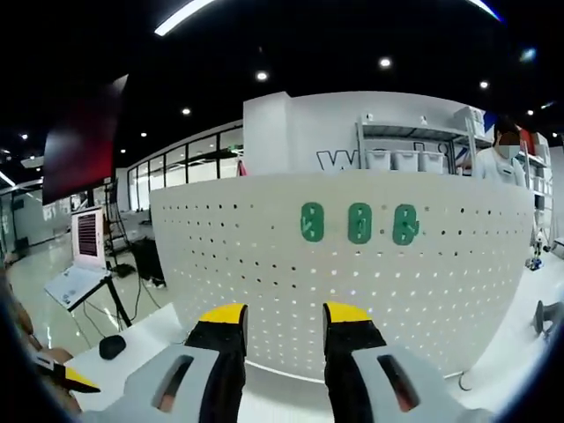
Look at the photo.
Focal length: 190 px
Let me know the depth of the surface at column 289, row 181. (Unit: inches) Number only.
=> 8.2
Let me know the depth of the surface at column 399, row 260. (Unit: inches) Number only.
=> 7.0
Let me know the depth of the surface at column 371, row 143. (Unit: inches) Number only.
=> 86.7
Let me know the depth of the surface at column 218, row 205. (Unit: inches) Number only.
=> 9.9
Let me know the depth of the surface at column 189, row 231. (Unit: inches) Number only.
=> 11.3
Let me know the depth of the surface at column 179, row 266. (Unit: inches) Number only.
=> 12.5
